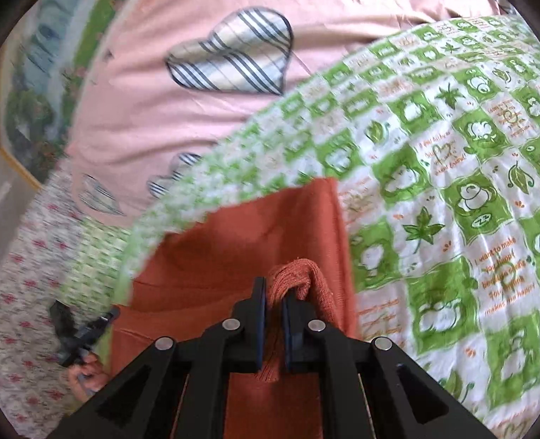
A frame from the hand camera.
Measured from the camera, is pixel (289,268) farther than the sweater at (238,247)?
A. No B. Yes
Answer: A
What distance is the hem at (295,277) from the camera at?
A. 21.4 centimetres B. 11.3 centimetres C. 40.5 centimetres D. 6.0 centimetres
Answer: B
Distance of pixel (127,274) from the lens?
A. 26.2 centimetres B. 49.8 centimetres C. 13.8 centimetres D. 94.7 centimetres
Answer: B
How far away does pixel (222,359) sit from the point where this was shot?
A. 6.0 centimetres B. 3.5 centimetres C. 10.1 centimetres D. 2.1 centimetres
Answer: A
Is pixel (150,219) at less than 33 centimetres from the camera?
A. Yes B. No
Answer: B
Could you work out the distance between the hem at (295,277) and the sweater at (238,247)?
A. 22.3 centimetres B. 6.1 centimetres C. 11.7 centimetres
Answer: C
